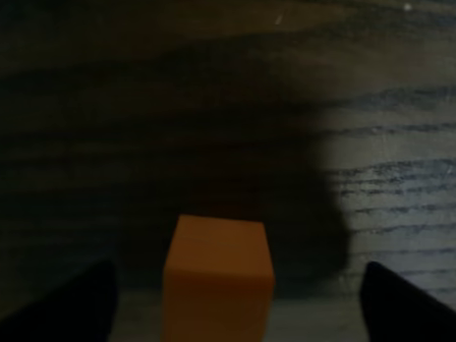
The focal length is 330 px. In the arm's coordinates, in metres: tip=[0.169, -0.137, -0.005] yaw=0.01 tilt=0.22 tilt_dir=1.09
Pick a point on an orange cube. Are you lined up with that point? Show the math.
Orange cube: pixel (219, 280)
Going straight down, the gripper lands at: (234, 281)
Offset right in the image ~ -0.005 m
Offset up in the image ~ 0.014 m
Image right, in the arm's axes = (cos(yaw), sin(yaw)) = (cos(0.01), sin(0.01)) = (1.000, 0.010)
Image up, in the arm's axes = (-sin(yaw), cos(yaw)) = (-0.010, 1.000)
Move = offset right * image right + offset up * image up = -0.005 * (1.000, 0.010) + 0.014 * (-0.010, 1.000) = (-0.005, 0.014) m
New position = tip + move = (0.169, -0.137) + (-0.005, 0.014) = (0.164, -0.123) m
Distance to move = sqrt((-0.005)**2 + 0.014**2) = 0.015 m
Lined up (within 0.02 m)? 0.015 < 0.02, so yes
